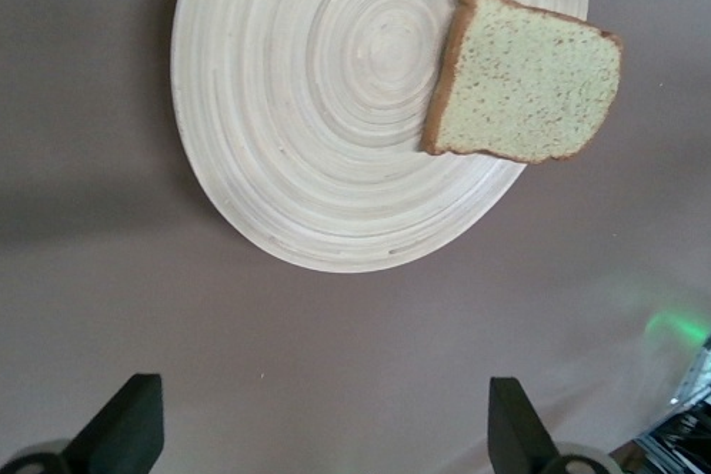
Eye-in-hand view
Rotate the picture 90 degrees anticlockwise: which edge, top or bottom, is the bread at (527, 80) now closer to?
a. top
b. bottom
a.
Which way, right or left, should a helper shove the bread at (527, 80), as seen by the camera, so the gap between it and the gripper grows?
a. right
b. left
a.
